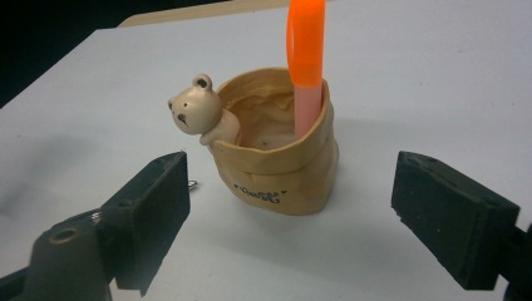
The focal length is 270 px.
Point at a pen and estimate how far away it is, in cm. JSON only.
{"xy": [305, 23], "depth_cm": 11.0}
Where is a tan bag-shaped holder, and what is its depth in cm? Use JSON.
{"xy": [277, 172], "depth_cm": 14.3}
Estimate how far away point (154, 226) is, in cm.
7.2
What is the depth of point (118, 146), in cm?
30.2
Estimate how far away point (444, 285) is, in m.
0.139
